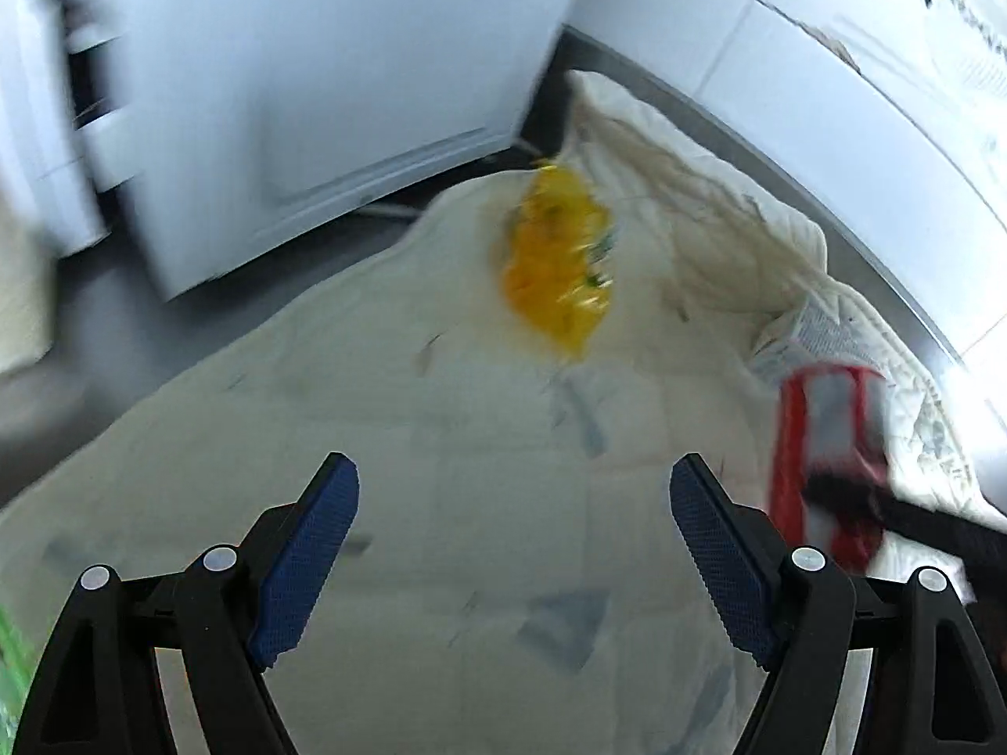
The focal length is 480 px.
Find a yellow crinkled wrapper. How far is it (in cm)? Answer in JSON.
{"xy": [559, 262], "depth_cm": 26.8}
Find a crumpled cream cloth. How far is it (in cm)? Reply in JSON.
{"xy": [480, 454], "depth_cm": 23.3}
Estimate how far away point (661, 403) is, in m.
0.292
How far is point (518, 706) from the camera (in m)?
0.164
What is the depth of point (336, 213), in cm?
27.8
